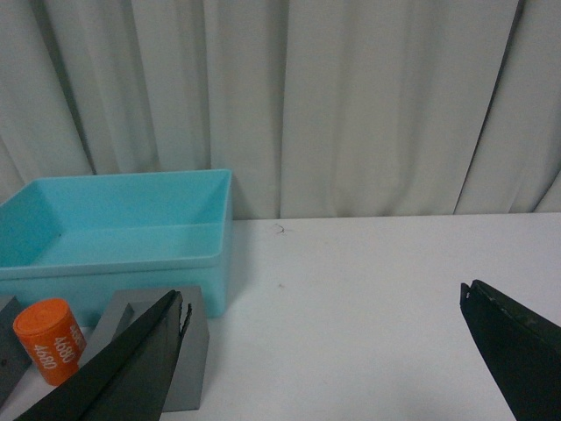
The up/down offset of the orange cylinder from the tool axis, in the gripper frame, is 185 millimetres down.
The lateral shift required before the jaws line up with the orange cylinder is 225 millimetres left.
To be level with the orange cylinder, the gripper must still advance 147 millimetres.
